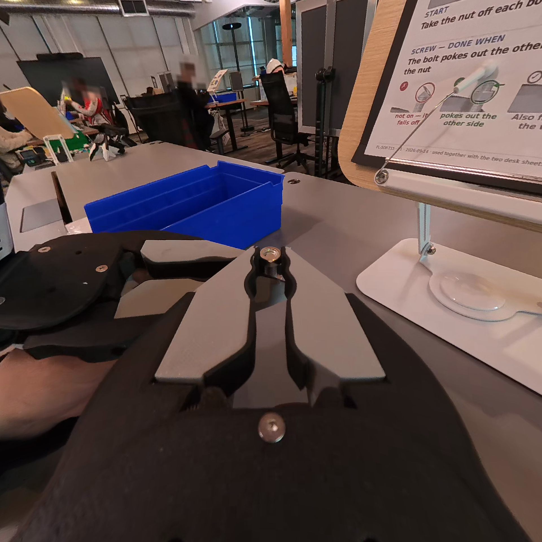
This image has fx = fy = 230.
<question>closer one? the spot at (288, 317) / the spot at (169, 147)
(A) the spot at (169, 147)
(B) the spot at (288, 317)</question>
<answer>(B)</answer>
<question>Given the spot at (406, 15) and the spot at (49, 114), return the one closer to the camera.
(A) the spot at (406, 15)
(B) the spot at (49, 114)</question>
<answer>(A)</answer>
<question>Who's closer to the camera, the spot at (211, 231) or the spot at (119, 153)?
(A) the spot at (211, 231)
(B) the spot at (119, 153)</question>
<answer>(A)</answer>
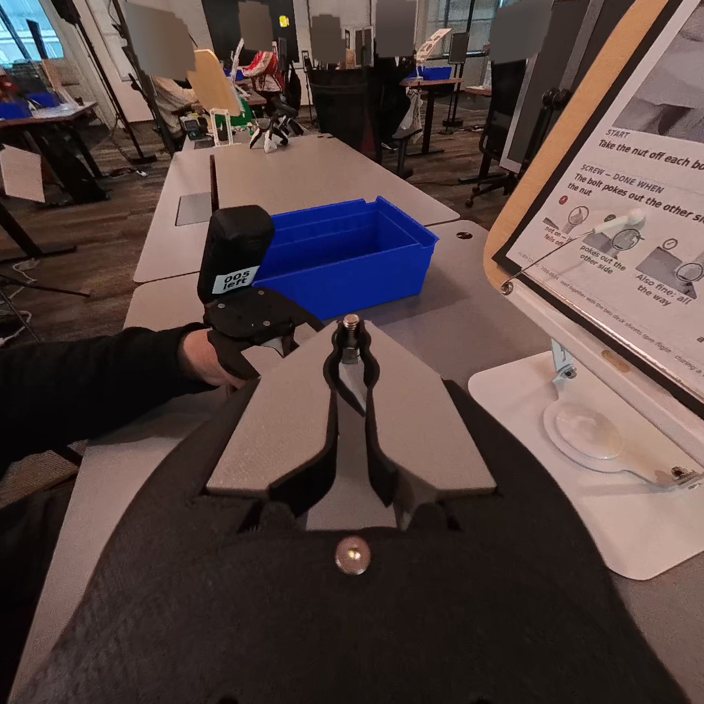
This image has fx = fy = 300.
<question>closer one? the spot at (250, 91) / the spot at (26, 184)
(A) the spot at (26, 184)
(B) the spot at (250, 91)</question>
<answer>(A)</answer>
<question>Given the spot at (318, 407) and the spot at (95, 218), return the one closer to the camera.
(A) the spot at (318, 407)
(B) the spot at (95, 218)</question>
<answer>(A)</answer>
<question>Who's closer to the camera, the spot at (141, 557) or the spot at (445, 372)?
(A) the spot at (141, 557)
(B) the spot at (445, 372)</question>
<answer>(A)</answer>
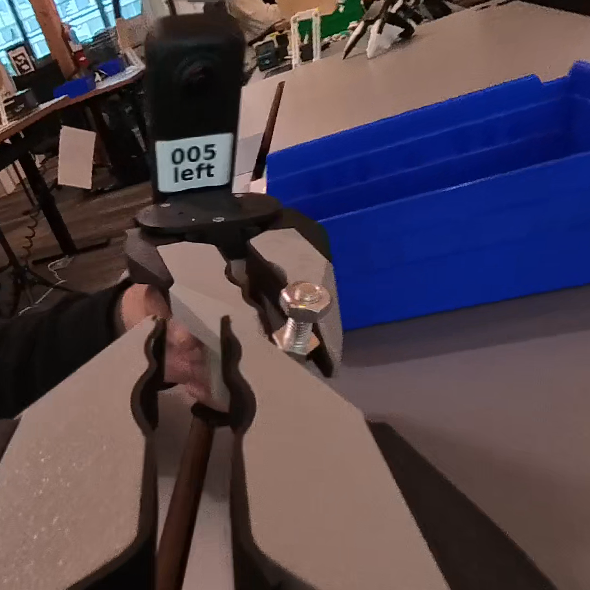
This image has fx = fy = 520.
<question>closer one? the spot at (382, 39) / the spot at (387, 240)
(A) the spot at (382, 39)
(B) the spot at (387, 240)</question>
<answer>(B)</answer>
<question>Given the spot at (235, 409) and the spot at (442, 130), return the one closer to the camera.
(A) the spot at (235, 409)
(B) the spot at (442, 130)</question>
<answer>(A)</answer>
<question>Who's closer to the camera, the spot at (456, 575) or the spot at (250, 393)?
(A) the spot at (456, 575)
(B) the spot at (250, 393)</question>
<answer>(A)</answer>
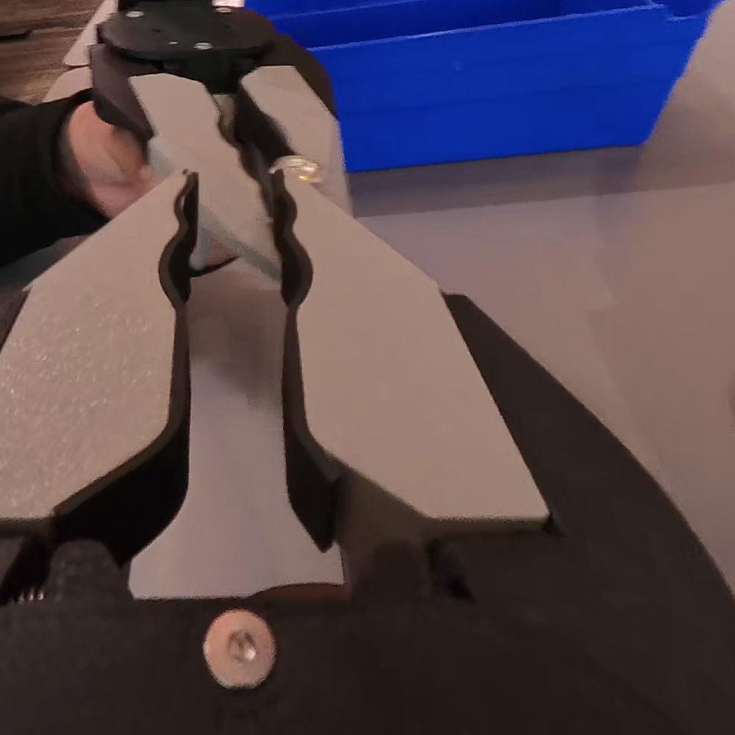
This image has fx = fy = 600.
<question>closer one? the spot at (306, 499) / the spot at (675, 137)
(A) the spot at (675, 137)
(B) the spot at (306, 499)</question>
<answer>(B)</answer>
<question>Given the spot at (405, 539) and the spot at (556, 136), return the one closer to the camera.
(A) the spot at (405, 539)
(B) the spot at (556, 136)</question>
<answer>(A)</answer>
<question>Who's closer to the camera, the spot at (292, 61) or the spot at (293, 219)?
(A) the spot at (293, 219)
(B) the spot at (292, 61)</question>
<answer>(A)</answer>
